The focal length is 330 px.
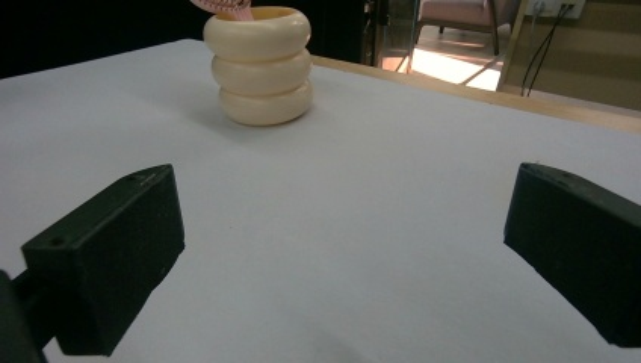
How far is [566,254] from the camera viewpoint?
0.07m

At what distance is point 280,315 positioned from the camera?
16.5 centimetres

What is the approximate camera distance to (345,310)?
0.17m

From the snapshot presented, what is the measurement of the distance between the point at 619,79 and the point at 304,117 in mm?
1349

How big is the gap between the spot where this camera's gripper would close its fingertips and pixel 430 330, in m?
0.09

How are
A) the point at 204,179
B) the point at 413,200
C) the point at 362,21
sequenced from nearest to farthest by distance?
the point at 413,200 → the point at 204,179 → the point at 362,21

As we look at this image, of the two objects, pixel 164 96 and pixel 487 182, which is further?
pixel 164 96

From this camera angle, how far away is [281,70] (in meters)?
0.31

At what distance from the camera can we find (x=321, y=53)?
4.980 feet

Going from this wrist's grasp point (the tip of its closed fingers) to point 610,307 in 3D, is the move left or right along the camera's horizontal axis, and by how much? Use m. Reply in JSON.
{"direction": "right", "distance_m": 0.043}

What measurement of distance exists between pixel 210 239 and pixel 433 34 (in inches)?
160.80

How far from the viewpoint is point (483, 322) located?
156 mm

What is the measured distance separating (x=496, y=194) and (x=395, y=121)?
135 mm

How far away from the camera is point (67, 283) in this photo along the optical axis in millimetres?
56

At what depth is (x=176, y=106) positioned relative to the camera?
38.8 cm

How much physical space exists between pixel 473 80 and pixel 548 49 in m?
1.25

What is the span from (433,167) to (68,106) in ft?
1.41

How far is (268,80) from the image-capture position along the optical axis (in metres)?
0.31

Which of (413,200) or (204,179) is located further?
(204,179)

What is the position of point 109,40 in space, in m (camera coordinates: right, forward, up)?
(-0.532, 0.824, 0.356)

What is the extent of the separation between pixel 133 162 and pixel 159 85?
208 millimetres

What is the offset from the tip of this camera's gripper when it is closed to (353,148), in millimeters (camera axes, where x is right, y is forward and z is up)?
(21, 183, 35)

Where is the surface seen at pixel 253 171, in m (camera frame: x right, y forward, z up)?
(-0.055, 0.272, 0.008)

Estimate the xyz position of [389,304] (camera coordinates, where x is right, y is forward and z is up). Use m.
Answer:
(0.035, 0.167, -0.063)

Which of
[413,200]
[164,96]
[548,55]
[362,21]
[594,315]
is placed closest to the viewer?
[594,315]

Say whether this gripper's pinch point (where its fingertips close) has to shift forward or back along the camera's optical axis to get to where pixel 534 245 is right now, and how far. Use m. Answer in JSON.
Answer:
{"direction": "back", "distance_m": 0.040}

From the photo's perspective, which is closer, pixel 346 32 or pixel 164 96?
pixel 164 96
